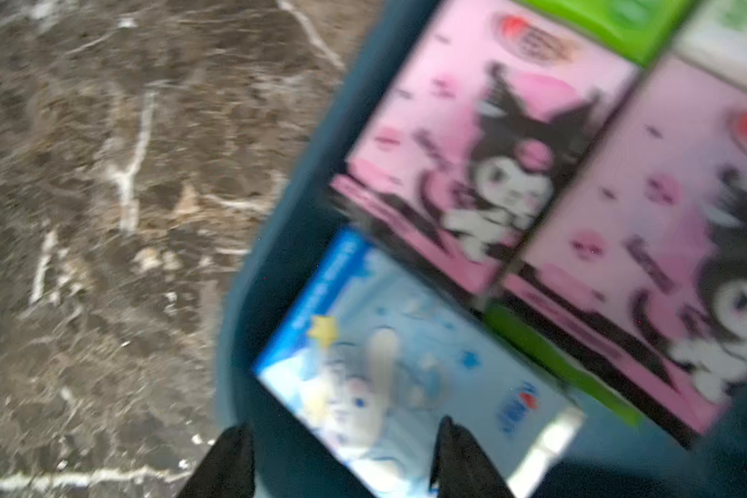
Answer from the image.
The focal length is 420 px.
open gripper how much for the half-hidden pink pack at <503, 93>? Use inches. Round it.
2

